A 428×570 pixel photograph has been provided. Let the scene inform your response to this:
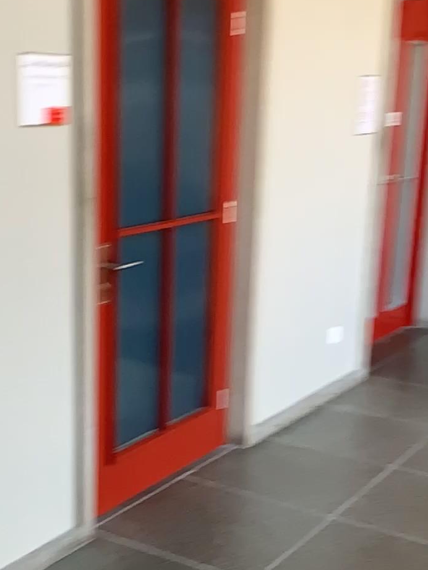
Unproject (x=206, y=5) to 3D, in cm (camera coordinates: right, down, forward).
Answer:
(-3, -112, 406)

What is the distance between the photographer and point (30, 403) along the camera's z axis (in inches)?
126

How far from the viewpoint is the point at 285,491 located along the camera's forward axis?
410cm

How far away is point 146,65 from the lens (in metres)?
3.68

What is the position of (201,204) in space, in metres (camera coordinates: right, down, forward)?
(-0.06, -0.36, 4.41)

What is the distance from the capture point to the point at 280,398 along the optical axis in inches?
191

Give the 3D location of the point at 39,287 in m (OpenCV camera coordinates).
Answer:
(-0.57, 0.01, 3.18)

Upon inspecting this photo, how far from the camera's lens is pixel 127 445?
154 inches

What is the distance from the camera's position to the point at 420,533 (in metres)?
3.75

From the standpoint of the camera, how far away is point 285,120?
177 inches

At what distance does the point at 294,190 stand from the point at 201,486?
1463 millimetres

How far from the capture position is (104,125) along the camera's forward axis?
11.2 feet

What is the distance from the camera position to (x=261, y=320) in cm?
461
